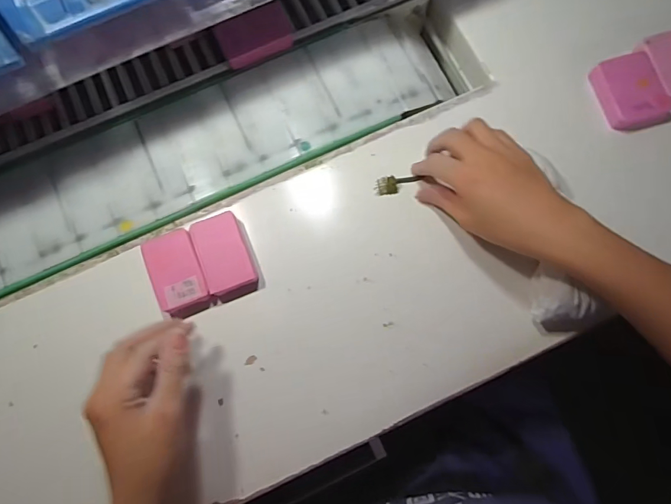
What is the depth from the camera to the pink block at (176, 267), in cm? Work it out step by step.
Opposite edges: (162, 235), (190, 315)
True span across the view ~ 7.9 cm
Span in the image = sqrt((190 - 162)**2 + (315 - 235)**2) = 85 px
Focal length ~ 420 px
Depth = focal length * true span / span in the image = 420 * 7.9 / 85 = 39.0 cm
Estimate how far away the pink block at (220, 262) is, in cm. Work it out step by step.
Opposite edges: (211, 216), (239, 297)
True span across the view ~ 8.0 cm
Span in the image = sqrt((239 - 211)**2 + (297 - 216)**2) = 86 px
Depth = focal length * true span / span in the image = 420 * 8.0 / 86 = 39.1 cm
